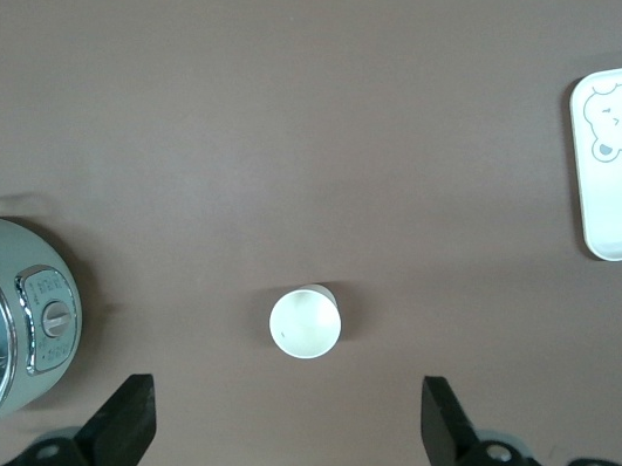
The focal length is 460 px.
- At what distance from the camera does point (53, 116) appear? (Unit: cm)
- about 58.0 cm
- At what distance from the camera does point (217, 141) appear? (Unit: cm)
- about 56.5 cm
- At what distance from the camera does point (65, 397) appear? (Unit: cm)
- about 61.1 cm
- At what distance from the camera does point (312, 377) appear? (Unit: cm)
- about 58.0 cm
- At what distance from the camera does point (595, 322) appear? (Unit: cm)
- about 54.5 cm
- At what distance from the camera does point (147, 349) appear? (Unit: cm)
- about 59.6 cm
